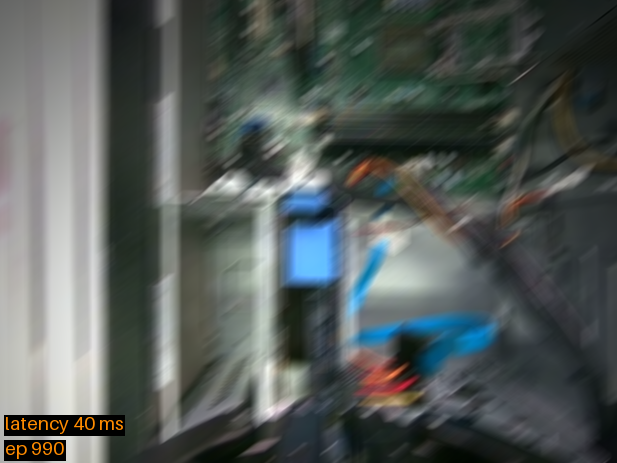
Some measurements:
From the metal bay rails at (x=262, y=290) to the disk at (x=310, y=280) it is 2.2 centimeters.
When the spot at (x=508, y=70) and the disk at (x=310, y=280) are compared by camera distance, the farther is the spot at (x=508, y=70).
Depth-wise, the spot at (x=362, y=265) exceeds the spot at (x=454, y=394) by 5.0 centimeters.
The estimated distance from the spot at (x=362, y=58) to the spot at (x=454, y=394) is 27.2 centimeters.
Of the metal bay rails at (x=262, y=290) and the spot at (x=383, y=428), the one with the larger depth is the metal bay rails at (x=262, y=290).
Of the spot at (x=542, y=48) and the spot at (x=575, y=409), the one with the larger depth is the spot at (x=542, y=48).
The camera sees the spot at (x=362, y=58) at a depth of 31.4 centimeters.
